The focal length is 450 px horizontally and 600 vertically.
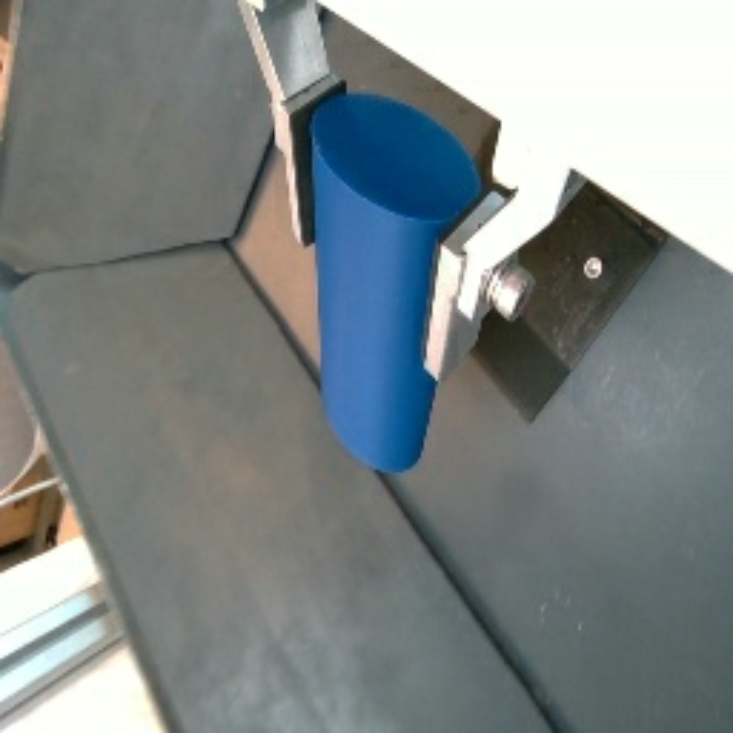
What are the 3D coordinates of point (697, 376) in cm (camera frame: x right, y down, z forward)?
(19.6, 0.4, 25.6)

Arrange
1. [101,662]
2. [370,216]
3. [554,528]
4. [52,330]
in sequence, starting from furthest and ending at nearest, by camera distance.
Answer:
[52,330] → [101,662] → [554,528] → [370,216]

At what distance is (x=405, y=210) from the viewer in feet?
0.369

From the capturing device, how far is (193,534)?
0.357 metres

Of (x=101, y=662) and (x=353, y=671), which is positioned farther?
(x=101, y=662)

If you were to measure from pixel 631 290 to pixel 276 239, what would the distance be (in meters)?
0.292

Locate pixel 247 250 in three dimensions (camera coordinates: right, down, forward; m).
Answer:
(-0.110, -0.086, 0.443)

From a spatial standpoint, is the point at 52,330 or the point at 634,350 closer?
the point at 634,350

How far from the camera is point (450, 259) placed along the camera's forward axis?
0.107m

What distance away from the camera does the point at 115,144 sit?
0.404m

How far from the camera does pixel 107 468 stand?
0.377 meters

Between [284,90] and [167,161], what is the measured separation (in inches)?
13.06

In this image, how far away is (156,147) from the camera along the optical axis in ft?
1.333

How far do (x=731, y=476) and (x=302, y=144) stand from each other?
0.274 metres

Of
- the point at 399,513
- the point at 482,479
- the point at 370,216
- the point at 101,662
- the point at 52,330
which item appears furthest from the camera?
the point at 52,330

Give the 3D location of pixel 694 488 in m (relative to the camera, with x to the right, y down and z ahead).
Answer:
(0.198, 0.054, 0.261)

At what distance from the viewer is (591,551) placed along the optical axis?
29.4cm

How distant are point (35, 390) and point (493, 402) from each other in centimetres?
40.6

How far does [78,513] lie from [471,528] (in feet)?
1.057

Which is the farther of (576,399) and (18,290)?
(18,290)

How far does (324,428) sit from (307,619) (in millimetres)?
115

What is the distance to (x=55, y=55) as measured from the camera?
37.2cm

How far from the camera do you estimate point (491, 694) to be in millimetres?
315
